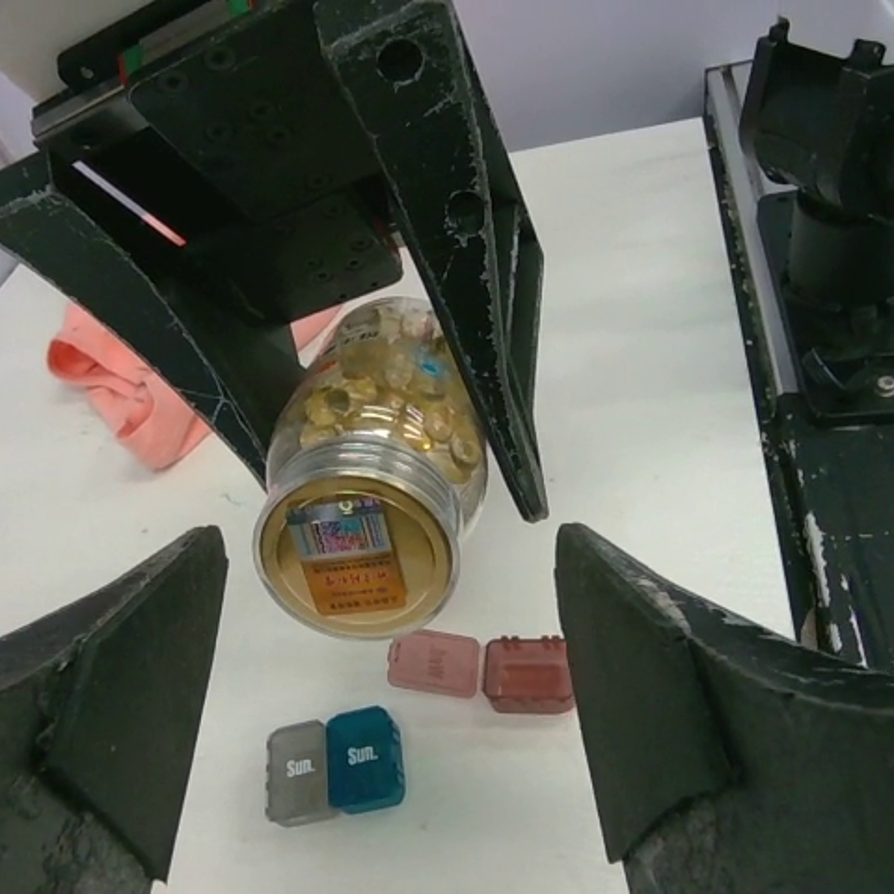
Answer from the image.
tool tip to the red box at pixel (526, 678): 181 mm
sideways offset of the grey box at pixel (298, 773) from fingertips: 40 mm left
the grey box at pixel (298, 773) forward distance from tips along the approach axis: 8 mm
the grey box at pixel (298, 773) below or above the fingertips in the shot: below
